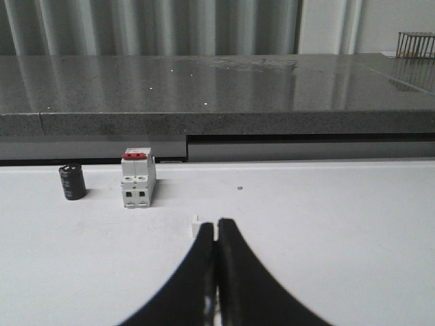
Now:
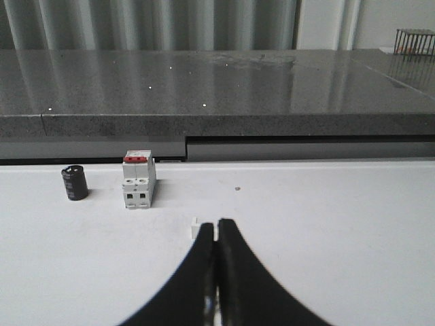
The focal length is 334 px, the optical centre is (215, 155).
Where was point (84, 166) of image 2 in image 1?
[83, 166]
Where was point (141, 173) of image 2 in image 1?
[141, 170]
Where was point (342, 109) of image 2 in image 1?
[346, 107]
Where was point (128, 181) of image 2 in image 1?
[127, 179]
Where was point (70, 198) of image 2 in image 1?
[67, 198]
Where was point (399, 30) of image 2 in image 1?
[401, 33]
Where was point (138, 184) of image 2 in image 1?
[137, 181]
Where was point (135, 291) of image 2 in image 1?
[133, 290]
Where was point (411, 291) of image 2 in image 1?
[424, 289]
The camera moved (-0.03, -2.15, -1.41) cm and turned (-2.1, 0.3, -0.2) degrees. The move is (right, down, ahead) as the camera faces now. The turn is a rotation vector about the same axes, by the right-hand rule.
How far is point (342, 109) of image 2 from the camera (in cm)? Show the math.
Match in image 1: (346, 107)
Lens distortion: small
With the camera's turn undone = (346, 107) rotated by (2.1, -0.3, 0.2) degrees = (345, 95)
Shift in y = 95 - 109 = -14 px
Pixels from centre = 95 - 155 = -60 px
Depth = (focal length · move down - pixels from centre · move ahead) / shift = (334 · (-2.15) - (-60) · (-1.41)) / (-14) = (-718.1 - 84.6) / (-14) = -802.7 / (-14) = 57.3 cm
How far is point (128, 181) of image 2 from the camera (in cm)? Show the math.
Match in image 1: (127, 179)
Lens distortion: small
With the camera's turn undone = (127, 179) rotated by (2.1, -0.3, 0.2) degrees = (125, 166)
Shift in y = 166 - 181 = -15 px
Pixels from centre = 166 - 155 = 11 px
Depth = (focal length · move down - pixels from centre · move ahead) / shift = (334 · (-2.15) - 11 · (-1.41)) / (-15) = (-718.1 - (-15.51)) / (-15) = -702.59 / (-15) = 46.8 cm
